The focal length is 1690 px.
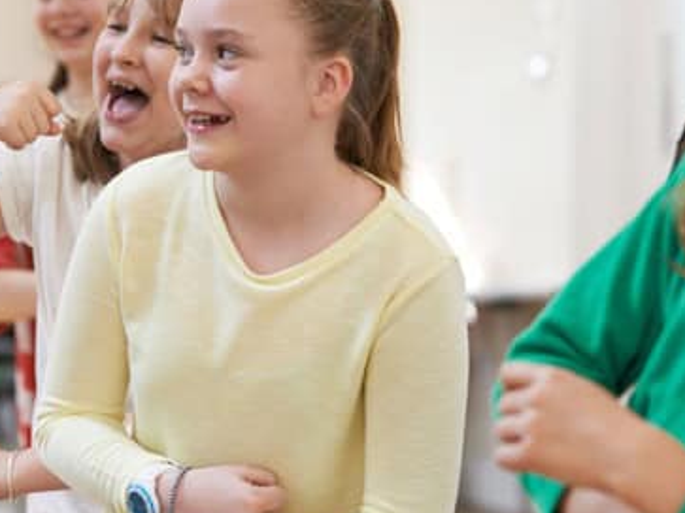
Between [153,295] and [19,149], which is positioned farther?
[19,149]

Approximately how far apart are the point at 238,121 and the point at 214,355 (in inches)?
9.2

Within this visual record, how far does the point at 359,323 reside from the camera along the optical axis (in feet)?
5.42

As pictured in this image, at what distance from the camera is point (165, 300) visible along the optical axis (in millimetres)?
1717

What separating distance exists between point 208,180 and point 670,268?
575 mm

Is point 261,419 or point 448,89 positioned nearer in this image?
point 261,419

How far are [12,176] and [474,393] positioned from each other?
4.84 meters

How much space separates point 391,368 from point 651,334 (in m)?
0.32

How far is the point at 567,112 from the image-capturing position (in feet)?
20.3

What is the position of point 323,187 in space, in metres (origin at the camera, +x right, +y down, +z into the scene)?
(-0.02, -0.07, 1.74)

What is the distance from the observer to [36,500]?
228 cm

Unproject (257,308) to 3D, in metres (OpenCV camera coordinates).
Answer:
(-0.08, 0.05, 1.66)

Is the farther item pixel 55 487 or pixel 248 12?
pixel 55 487

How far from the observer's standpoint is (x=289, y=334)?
1.65 meters

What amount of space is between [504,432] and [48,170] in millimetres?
1044

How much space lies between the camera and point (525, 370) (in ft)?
4.36

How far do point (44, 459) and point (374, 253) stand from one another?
1.42 feet

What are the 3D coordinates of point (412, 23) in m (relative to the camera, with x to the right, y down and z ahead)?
(0.29, -0.96, 6.95)

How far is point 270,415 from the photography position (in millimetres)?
1655

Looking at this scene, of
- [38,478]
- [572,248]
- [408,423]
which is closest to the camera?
[408,423]

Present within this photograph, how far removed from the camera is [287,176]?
5.65 feet

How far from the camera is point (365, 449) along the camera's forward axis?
66.3 inches

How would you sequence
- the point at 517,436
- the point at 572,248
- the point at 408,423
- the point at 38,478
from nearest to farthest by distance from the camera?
the point at 517,436 < the point at 408,423 < the point at 38,478 < the point at 572,248
